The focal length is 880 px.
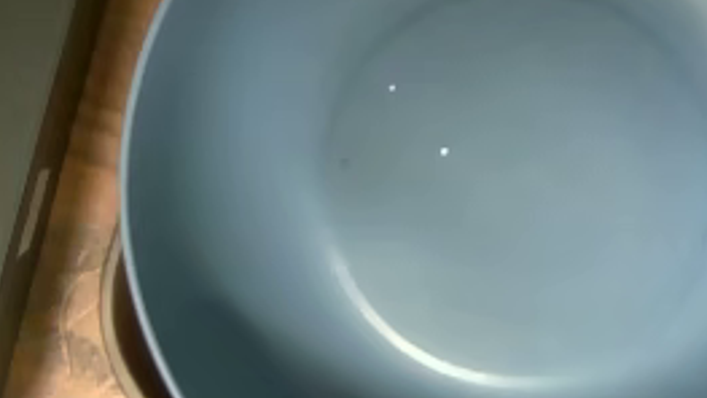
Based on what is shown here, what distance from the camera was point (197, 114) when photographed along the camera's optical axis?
0.739 feet

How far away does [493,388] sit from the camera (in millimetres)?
252

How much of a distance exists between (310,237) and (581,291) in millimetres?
80

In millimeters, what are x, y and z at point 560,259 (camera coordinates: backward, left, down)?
(-250, -60, 18)

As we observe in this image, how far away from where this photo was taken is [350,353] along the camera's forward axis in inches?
9.86

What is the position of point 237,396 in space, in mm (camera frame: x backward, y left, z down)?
(-224, 28, 50)

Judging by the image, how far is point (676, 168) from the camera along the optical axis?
0.812 feet

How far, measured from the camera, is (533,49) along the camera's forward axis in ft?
0.810

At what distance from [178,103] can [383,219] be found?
0.066m

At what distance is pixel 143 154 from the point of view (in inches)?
8.43

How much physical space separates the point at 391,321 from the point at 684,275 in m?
0.087

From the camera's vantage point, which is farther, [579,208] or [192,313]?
[579,208]

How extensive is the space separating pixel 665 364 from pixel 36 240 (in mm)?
182

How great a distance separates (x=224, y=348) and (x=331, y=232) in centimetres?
4.5

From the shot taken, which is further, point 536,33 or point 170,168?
point 536,33

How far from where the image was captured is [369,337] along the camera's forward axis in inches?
9.93

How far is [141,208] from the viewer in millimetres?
215

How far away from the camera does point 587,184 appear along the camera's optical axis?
9.78 inches

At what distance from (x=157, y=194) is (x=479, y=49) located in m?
0.098

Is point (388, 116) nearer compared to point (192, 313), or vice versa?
point (192, 313)

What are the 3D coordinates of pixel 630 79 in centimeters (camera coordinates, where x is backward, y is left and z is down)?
(-24.6, -8.1, -3.5)
